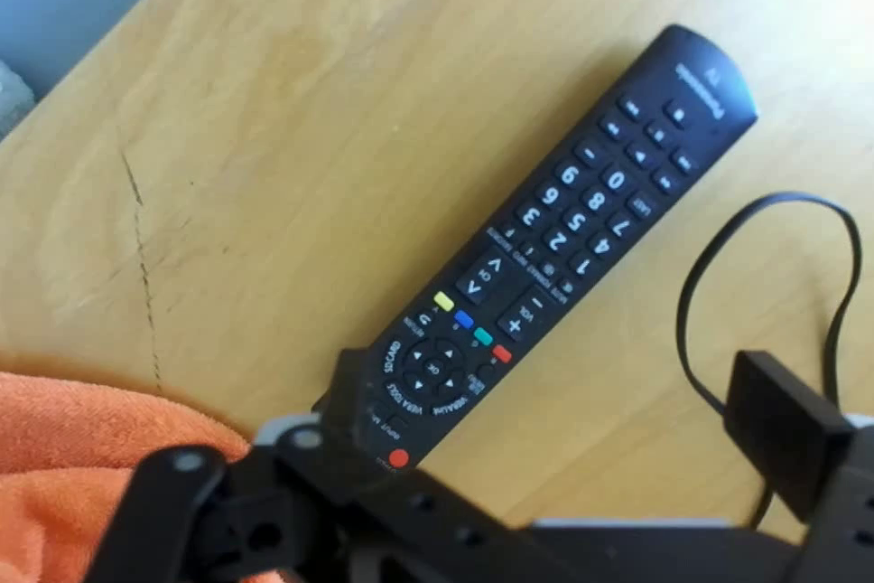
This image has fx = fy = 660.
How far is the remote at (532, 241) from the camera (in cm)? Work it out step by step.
Real size ~ 4.9 cm
Edges: (497, 209), (587, 293)
Size in the image = sqrt((587 - 497)**2 + (293 - 209)**2) = 123 px
Distance = focal length * real size / size in the image = 660 * 4.9 / 123 = 26.3 cm
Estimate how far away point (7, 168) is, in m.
0.27
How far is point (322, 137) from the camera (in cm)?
27.1
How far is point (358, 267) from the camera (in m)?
0.28
